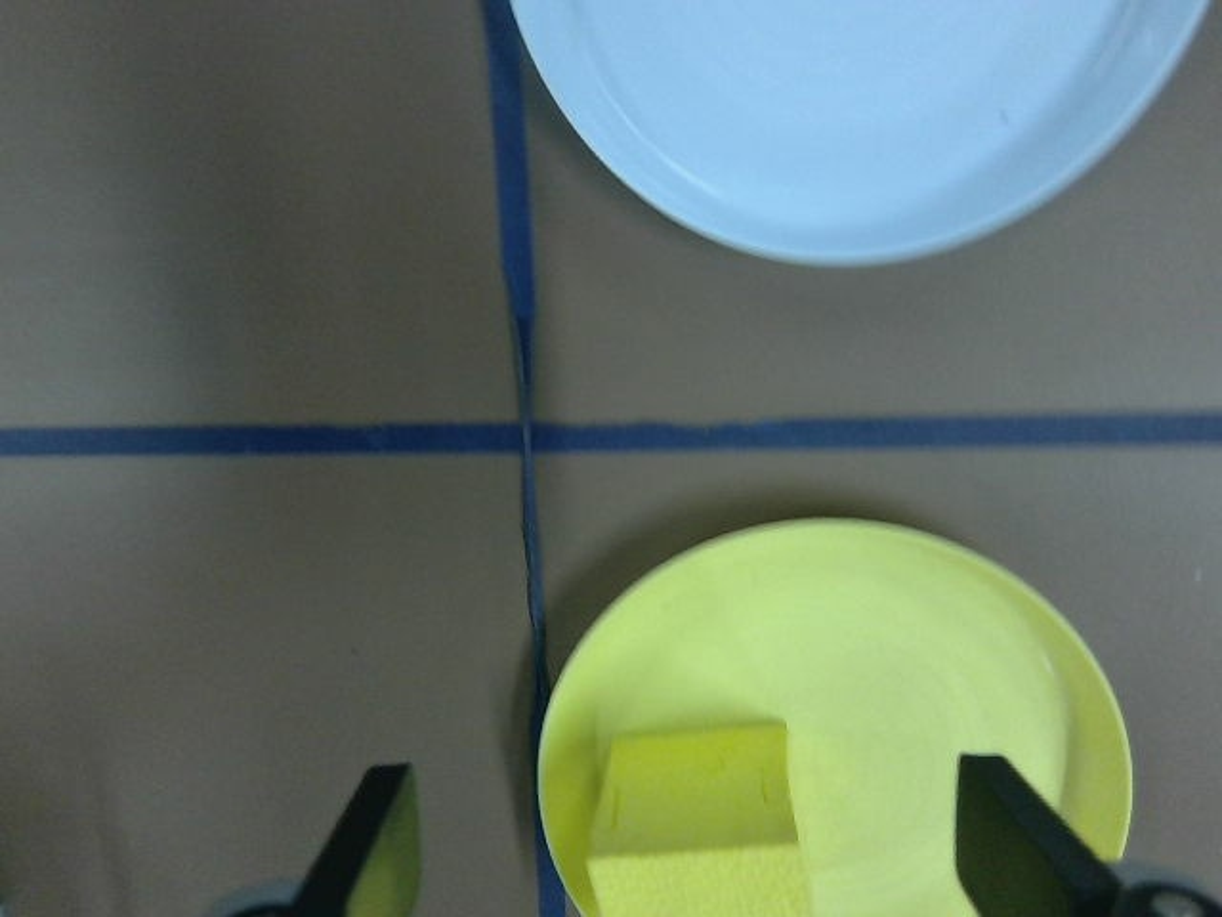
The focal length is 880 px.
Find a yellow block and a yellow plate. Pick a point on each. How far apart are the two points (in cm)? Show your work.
Yellow block: pixel (699, 810), depth: about 27.7 cm
Yellow plate: pixel (915, 631), depth: about 29.5 cm
Difference across the image: about 9.1 cm
Depth difference = 29.5 - 27.7 = 1.8 cm
Total distance = sqrt(difference across the image^2 + depth difference^2) = sqrt(9.1^2 + 1.8^2) = 9.3 cm
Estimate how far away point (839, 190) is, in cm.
26.3
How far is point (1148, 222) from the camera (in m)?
0.26
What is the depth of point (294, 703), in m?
0.33
